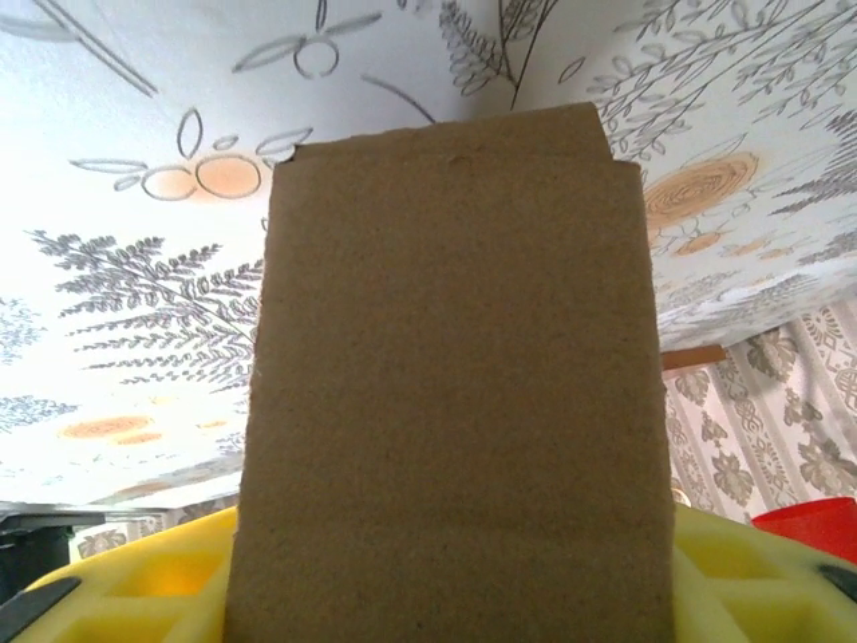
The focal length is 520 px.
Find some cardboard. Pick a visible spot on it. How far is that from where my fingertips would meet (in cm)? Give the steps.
Where the fingertips would meet: pixel (443, 513), depth ≈ 9.4 cm
Cardboard: pixel (457, 469), depth ≈ 6.2 cm
Forward = object depth - fingertip depth = 6.2 - 9.4 = -3.2 cm
Right of the fingertips ≈ 0.1 cm
Down from the fingertips ≈ -1.7 cm
Straight-line distance = √(forward² + right² + down²) = √((-3.2)² + 0.1² + (-1.7)²) = 3.6 cm
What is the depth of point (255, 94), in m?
0.078
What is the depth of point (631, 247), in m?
0.065
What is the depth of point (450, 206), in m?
0.067
